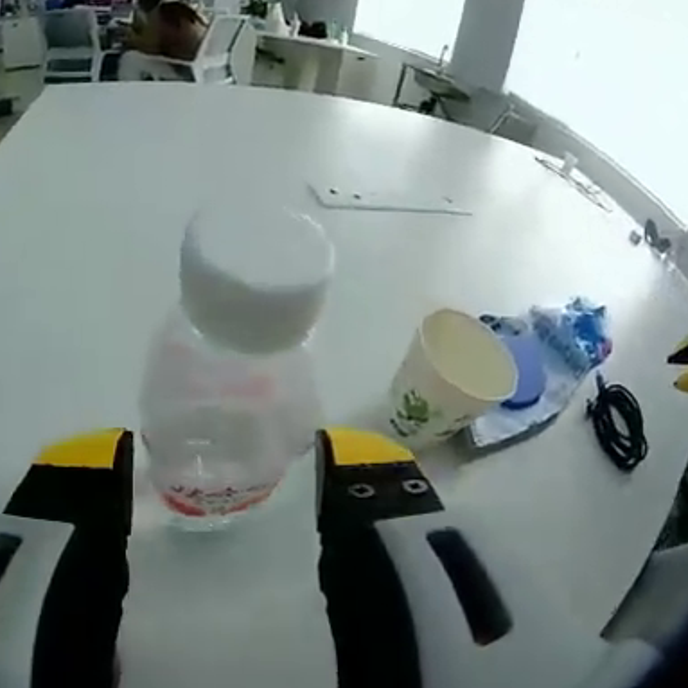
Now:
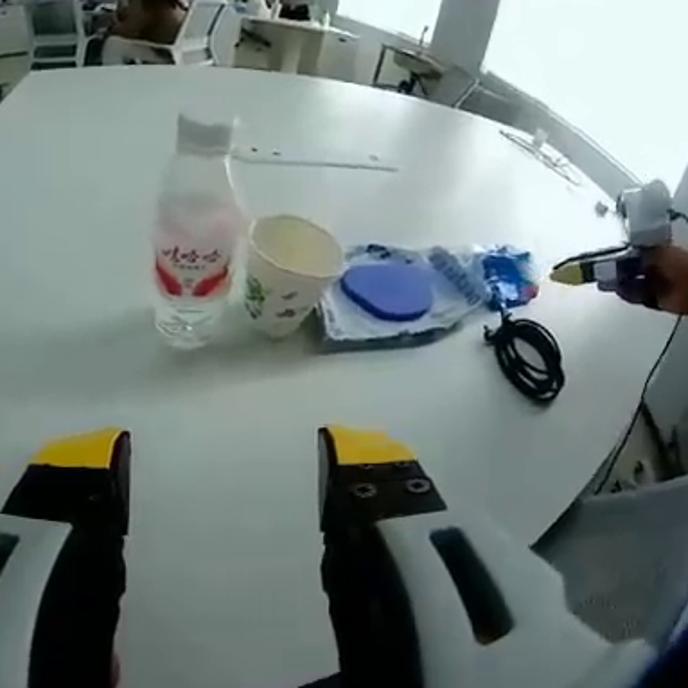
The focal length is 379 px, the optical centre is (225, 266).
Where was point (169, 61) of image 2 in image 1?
[189, 79]
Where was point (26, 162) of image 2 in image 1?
[57, 200]
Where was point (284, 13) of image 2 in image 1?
[303, 30]
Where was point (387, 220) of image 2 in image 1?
[483, 279]
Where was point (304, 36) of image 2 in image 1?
[322, 54]
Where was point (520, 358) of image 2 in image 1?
[614, 428]
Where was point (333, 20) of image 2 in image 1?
[350, 38]
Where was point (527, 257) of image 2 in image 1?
[602, 312]
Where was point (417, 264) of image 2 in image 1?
[524, 335]
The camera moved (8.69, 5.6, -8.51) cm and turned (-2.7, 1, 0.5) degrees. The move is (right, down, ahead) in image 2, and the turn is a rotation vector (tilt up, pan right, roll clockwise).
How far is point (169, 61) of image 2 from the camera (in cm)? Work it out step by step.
Match in image 1: (189, 79)
Lens distortion: too large to triangulate
Depth ≈ 207.7 cm
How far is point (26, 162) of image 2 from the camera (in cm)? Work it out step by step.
Match in image 1: (57, 200)
Lens distortion: too large to triangulate
Depth ≈ 46.8 cm
